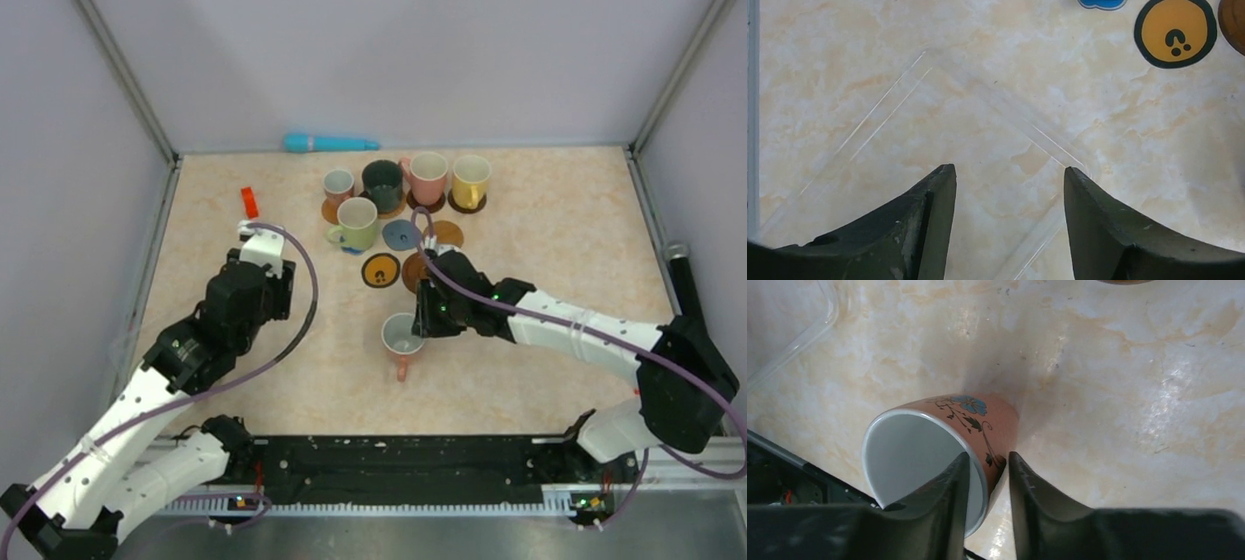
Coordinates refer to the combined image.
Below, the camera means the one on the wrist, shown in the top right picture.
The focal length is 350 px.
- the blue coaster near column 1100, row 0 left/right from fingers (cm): right: 11
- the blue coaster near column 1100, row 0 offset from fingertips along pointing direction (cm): 28
